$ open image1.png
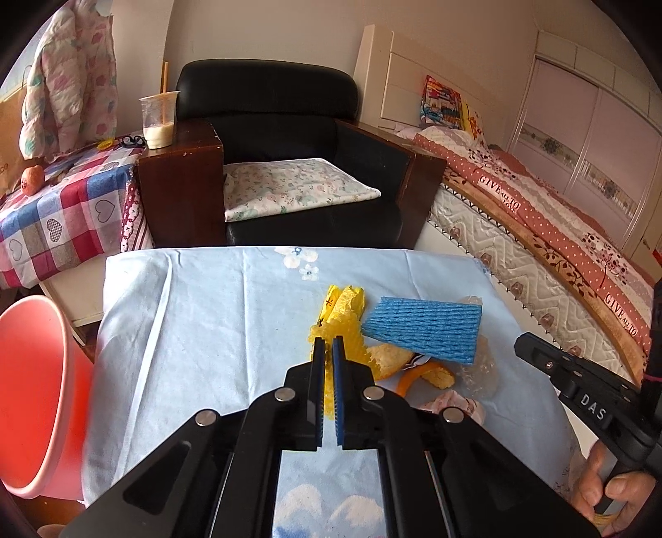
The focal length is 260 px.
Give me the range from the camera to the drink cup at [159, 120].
14.1 in, roughly.
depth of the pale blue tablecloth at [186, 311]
It's 8.8 in away.
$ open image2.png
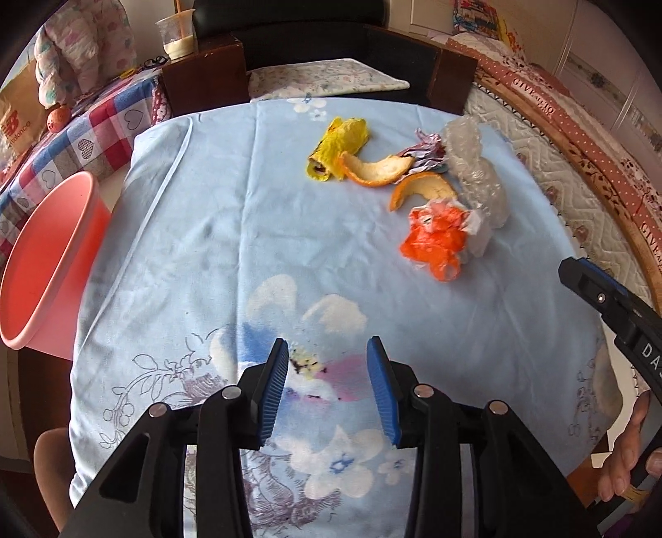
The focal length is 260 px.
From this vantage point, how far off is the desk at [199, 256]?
That's 6.9 in.
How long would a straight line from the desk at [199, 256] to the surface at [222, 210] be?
roughly 1.9 in
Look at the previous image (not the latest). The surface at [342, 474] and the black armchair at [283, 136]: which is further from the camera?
The black armchair at [283, 136], by depth.
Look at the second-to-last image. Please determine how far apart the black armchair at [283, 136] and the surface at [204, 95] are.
The distance is about 14.5 in.
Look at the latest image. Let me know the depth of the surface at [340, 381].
The depth is 5.5 in.
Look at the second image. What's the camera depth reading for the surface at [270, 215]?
I'd say 7.7 in.
